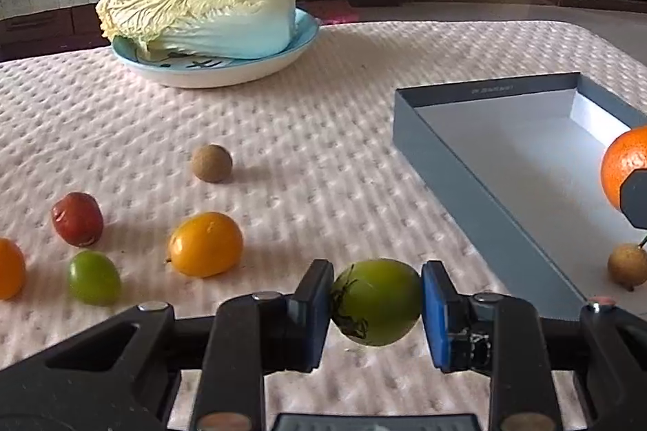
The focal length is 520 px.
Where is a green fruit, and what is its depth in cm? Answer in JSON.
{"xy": [377, 301], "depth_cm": 12.9}
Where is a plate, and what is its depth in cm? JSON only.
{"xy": [269, 66], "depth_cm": 42.8}
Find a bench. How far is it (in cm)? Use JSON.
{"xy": [35, 135], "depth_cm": 34.7}
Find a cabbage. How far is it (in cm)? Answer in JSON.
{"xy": [200, 14], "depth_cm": 43.0}
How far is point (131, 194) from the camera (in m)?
0.301
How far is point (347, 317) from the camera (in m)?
0.130
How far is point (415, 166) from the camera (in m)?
0.340
